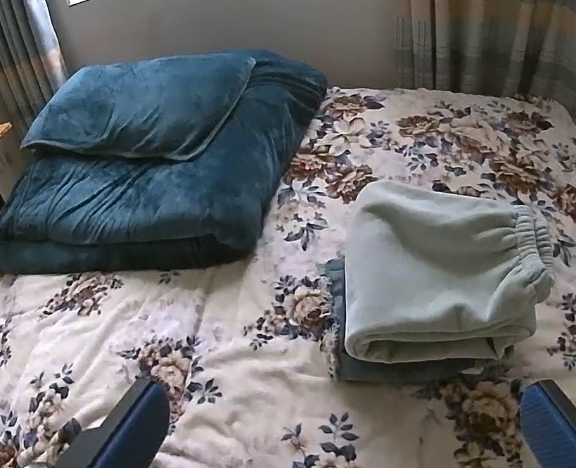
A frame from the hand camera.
### So how far away from us is the point at (452, 433) in this picture? Tell me briefly.
Maybe 0.59 m.

### Where along the depth axis is the point at (73, 310), counting from the camera? Tell me briefly.
Depth: 0.93 m.

### Compute the depth of the point at (409, 26) in camera coordinates. Tell me briefly.
1.41 m, roughly.

### Is the point at (122, 49) farther from the camera than the point at (413, 124)? Answer yes or no.
yes

### What's the 3D distance the point at (487, 461) to the point at (507, 340)? Tell me briefly.
0.20 m

### Give the depth of the point at (487, 461) relative to the camera. Tell me briefly.
Roughly 0.54 m.

### Give the 3D distance separating the point at (452, 433) and the point at (122, 49). Tell me briefly.
Best guess: 2.00 m.

### please estimate depth for the point at (507, 340)
Tell me briefly.
0.53 m from the camera.

